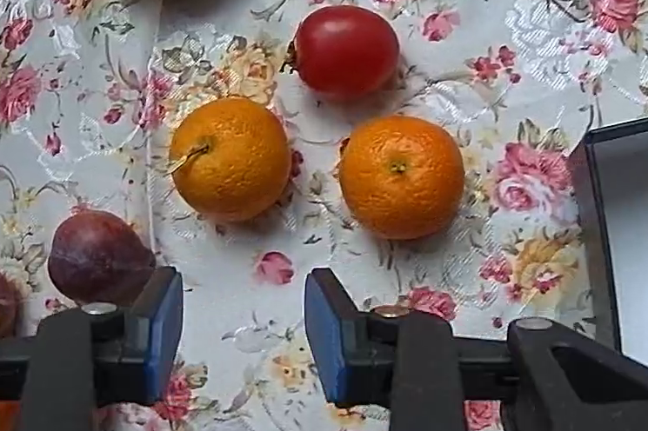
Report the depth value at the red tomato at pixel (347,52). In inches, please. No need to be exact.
approx. 9 in
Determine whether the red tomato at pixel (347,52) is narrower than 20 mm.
no
